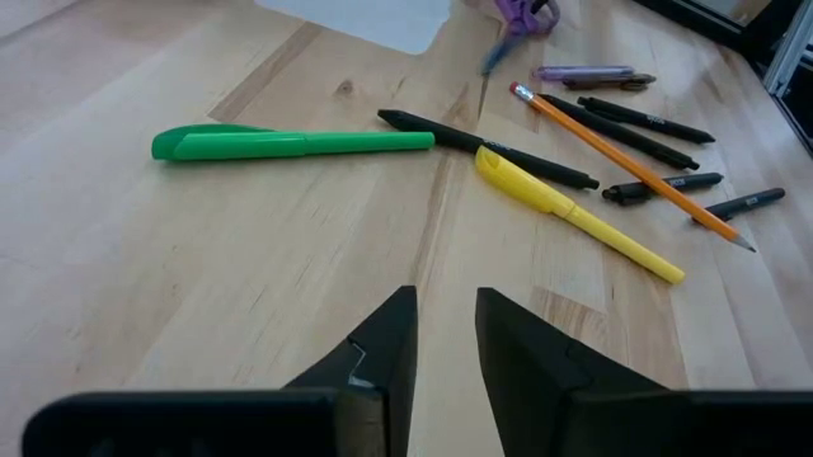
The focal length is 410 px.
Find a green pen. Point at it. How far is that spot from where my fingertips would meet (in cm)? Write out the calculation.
Where the fingertips would meet: at (448, 304), depth ≈ 11.0 cm
Green pen: at (294, 142), depth ≈ 19.7 cm
Forward = object depth − fingertip depth = 19.7 − 11.0 = 8.7 cm
Right of the fingertips ≈ -6.6 cm
Down from the fingertips ≈ -6.2 cm
Distance = √(forward² + right² + down²) = √(8.7² + (-6.6)² + (-6.2)²) = 12.6 cm
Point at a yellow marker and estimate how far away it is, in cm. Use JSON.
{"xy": [578, 216], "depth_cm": 23.5}
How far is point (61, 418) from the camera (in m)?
0.04
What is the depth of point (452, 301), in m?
0.18
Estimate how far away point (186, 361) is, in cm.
13.4
